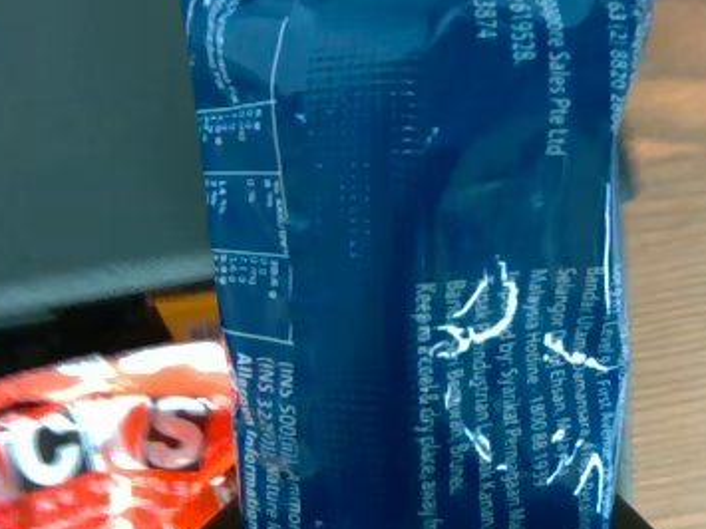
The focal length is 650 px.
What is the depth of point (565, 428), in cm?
6.4
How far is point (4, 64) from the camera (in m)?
0.177
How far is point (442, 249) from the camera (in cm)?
6.0
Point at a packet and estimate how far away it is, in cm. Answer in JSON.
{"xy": [414, 62], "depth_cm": 5.7}
